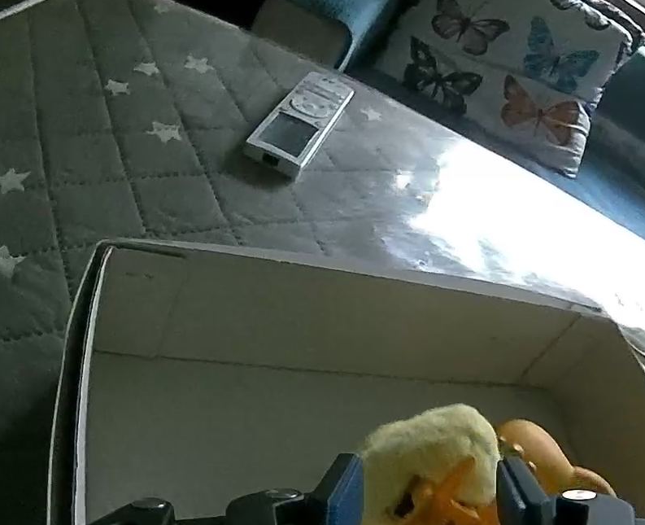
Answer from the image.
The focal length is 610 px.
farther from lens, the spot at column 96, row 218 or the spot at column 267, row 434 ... the spot at column 96, row 218
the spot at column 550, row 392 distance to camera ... 348 mm
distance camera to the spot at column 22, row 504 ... 205 mm
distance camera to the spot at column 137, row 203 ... 353 mm
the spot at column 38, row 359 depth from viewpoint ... 255 mm
